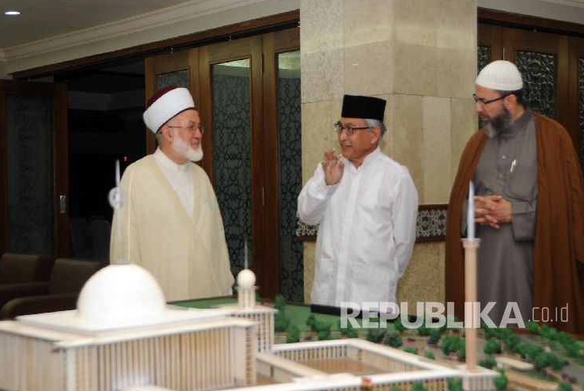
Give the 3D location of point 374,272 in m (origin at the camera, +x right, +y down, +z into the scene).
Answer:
(0.39, 0.37, 4.08)

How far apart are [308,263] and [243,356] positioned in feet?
13.5

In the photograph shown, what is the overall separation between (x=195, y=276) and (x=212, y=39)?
13.3 feet

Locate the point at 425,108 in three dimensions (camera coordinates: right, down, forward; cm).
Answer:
(88, -57, 564)

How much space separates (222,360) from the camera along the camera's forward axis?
1984 millimetres

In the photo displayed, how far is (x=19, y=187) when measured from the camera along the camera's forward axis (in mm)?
9944

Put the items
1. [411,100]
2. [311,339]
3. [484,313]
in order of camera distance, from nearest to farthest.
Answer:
[311,339], [484,313], [411,100]

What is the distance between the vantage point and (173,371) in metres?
1.89

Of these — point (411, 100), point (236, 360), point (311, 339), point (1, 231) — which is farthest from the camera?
point (1, 231)

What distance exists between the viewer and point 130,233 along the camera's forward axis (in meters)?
3.81

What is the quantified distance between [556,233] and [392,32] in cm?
203

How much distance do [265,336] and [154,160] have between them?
199 cm

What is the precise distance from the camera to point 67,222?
1017 centimetres

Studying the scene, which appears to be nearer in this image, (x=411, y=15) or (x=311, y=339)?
(x=311, y=339)

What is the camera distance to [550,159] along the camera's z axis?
3964mm

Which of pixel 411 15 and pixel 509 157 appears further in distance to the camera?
pixel 411 15

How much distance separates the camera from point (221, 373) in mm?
1978

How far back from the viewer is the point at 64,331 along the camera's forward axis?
6.20ft

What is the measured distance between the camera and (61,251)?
10.0m

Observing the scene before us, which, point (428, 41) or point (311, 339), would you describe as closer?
point (311, 339)

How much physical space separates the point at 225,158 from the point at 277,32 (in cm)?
129

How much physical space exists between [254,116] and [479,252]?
366cm

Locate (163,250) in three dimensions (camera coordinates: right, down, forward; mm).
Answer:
(-586, 251, 3909)
